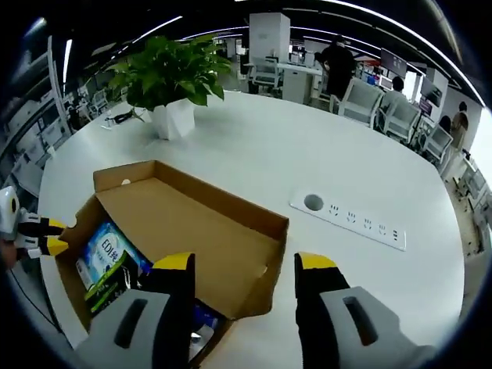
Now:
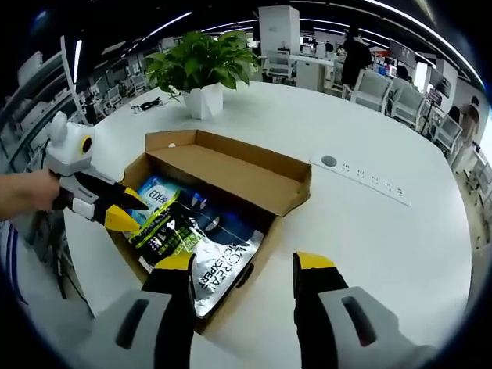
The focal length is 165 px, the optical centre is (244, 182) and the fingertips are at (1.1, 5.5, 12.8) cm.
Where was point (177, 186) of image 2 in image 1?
[125, 242]
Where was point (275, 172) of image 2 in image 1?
[245, 225]
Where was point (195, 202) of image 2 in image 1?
[140, 273]
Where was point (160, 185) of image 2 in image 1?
[113, 234]
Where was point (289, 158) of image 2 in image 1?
[262, 210]
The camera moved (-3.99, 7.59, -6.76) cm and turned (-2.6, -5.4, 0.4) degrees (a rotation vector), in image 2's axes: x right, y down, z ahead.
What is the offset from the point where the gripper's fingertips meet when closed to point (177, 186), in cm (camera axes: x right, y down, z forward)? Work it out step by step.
Same point in image 1: (125, 242)
Lens distortion: too large to triangulate
Depth by eye ≈ 27.9 cm
Right of the camera ≈ -12.1 cm
Down from the camera ≈ 0.7 cm
Offset = (right, down, depth) - fingertips = (-12.1, 0.7, 27.9) - (1.1, 5.5, 12.8) = (-13.2, -4.8, 15.1) cm
Between the fingers? no
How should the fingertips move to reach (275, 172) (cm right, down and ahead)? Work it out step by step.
Same point in image 1: (245, 225)
Lens distortion: small
Without the rotation = (245, 225) rotated by (2.6, 5.4, -0.4) degrees = (261, 217)
Shift in y = 217 - 172 = 45 px
Pixels from centre = 217 - 182 = 35 px
Depth = (focal length × move down - pixels from centre × move ahead) / shift = (165 × 7.59 - 35 × (-6.76)) / 45 = (1252.35 - (-236.6)) / 45 = 1488.95 / 45 = 33.1 cm
Right of the camera ≈ 6.4 cm
Down from the camera ≈ -2.0 cm
Offset = (right, down, depth) - fingertips = (6.4, -2.0, 33.1) - (1.1, 5.5, 12.8) = (5.3, -7.5, 20.3) cm
Between the fingers? no
